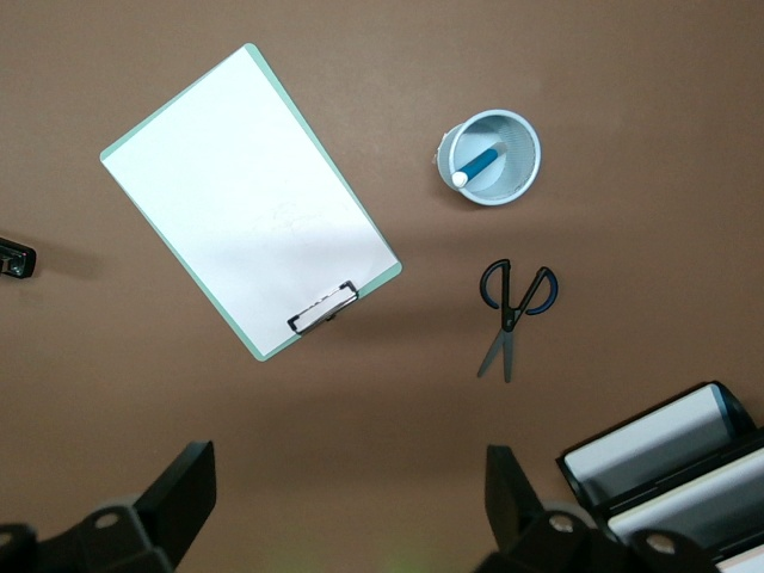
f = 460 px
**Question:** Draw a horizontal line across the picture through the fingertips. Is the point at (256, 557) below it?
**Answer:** Yes.

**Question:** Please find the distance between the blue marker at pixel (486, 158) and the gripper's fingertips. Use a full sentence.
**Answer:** The separation between the fingertips and the blue marker at pixel (486, 158) measures 0.392 metres.

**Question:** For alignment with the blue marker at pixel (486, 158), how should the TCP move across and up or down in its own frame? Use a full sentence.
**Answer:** The alignment correction needed for the blue marker at pixel (486, 158) in the tool frame is 0.120 metres right and 0.158 metres up.

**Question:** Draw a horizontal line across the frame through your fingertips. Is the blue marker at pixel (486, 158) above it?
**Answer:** Yes.

